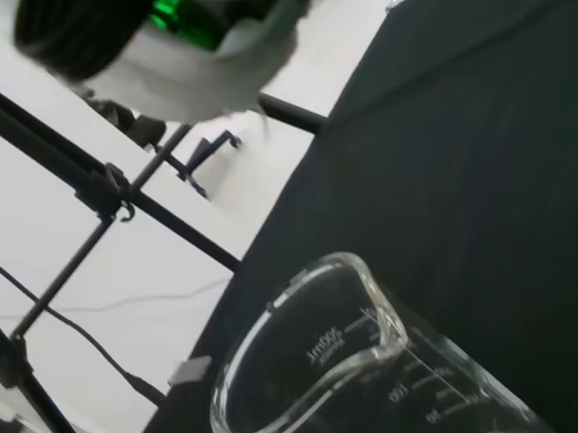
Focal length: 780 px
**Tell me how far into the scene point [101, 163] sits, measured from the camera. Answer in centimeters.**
approx. 94.7 centimeters

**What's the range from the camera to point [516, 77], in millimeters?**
approx. 464 millimeters

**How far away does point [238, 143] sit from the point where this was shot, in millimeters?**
approx. 5009 millimeters

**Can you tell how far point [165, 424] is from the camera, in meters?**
approx. 0.523 meters

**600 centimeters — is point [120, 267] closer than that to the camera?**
yes

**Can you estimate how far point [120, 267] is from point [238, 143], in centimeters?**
approx. 253.9 centimeters

